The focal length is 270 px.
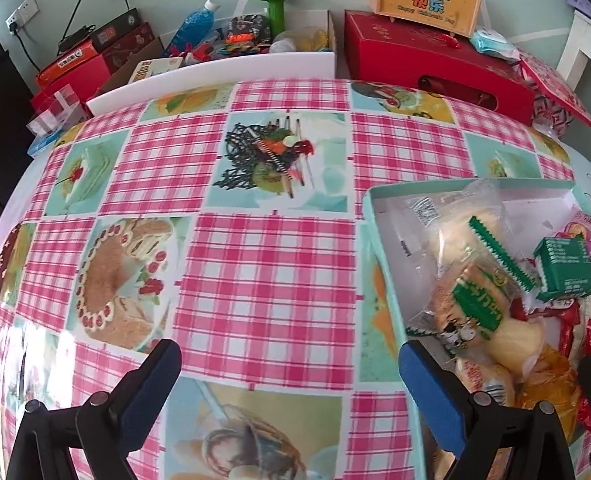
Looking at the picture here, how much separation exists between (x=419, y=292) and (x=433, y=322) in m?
0.031

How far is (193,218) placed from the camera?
211 mm

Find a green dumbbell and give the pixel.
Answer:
(276,6)

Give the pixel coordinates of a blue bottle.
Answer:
[196, 24]

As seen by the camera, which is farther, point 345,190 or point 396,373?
point 345,190

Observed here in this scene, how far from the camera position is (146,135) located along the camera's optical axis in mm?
261

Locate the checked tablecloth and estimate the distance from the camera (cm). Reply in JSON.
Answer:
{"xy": [245, 272], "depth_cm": 18.8}

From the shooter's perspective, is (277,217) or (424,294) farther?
(277,217)

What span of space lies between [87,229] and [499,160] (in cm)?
44.3

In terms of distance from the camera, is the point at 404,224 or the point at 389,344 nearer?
the point at 389,344

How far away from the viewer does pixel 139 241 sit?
20.5 centimetres

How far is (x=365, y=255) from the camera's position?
19.0 centimetres

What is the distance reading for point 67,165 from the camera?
0.260 metres

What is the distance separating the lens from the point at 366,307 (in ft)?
0.562

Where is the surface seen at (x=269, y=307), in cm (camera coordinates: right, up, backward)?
(-1.7, -4.5, -17.4)

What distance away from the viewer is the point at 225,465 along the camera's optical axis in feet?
0.400

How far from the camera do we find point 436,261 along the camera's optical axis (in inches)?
6.94

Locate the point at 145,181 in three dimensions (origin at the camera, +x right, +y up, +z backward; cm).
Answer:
(-15.0, 6.3, -23.7)

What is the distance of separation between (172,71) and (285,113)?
0.664 feet

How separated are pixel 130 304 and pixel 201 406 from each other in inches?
3.82
